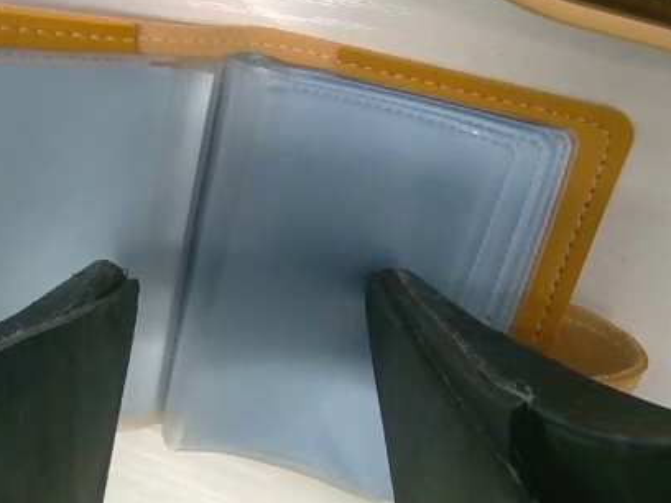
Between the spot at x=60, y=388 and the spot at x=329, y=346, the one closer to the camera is the spot at x=60, y=388.
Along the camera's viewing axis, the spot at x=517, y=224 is 14.1 cm out.
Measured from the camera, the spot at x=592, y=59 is 13.6 cm away.
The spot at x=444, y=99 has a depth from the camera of 13.5 cm.
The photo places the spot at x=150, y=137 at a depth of 13.6 cm.
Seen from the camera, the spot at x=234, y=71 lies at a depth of 13.4 cm.
